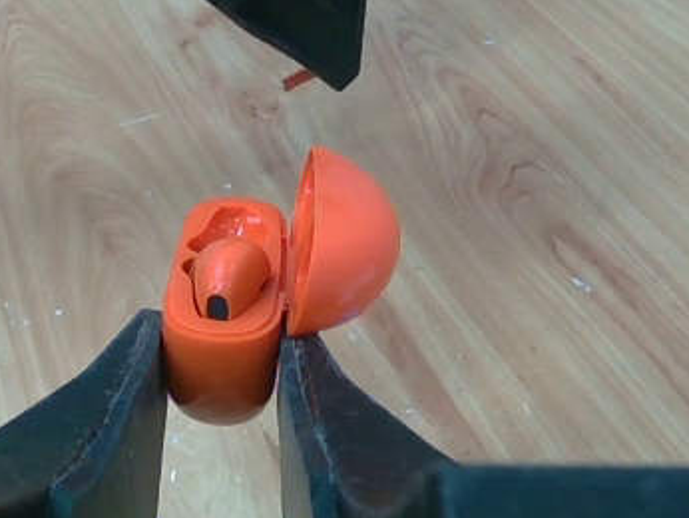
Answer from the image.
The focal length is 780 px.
How far is the point at (x=506, y=333) away from the point at (x=271, y=10)?
A) 16 cm
B) 26 cm
Answer: A
Estimate the distance from the camera to the point at (x=271, y=10).
A) 28 cm
B) 41 cm
Answer: A
In this picture, how far from the camera is the point at (x=506, y=333)?
A) 34 cm
B) 58 cm
Answer: A
